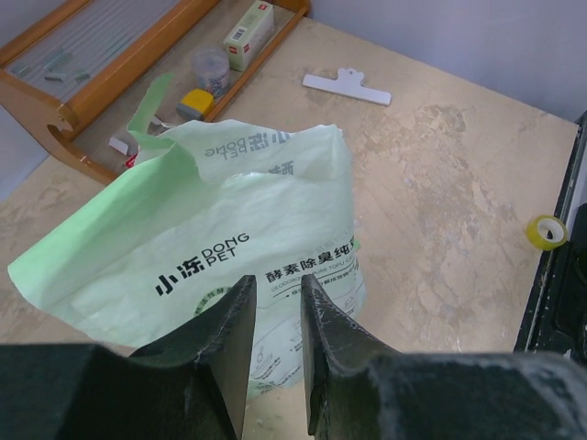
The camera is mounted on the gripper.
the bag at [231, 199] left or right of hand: left
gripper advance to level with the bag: 7.5 cm
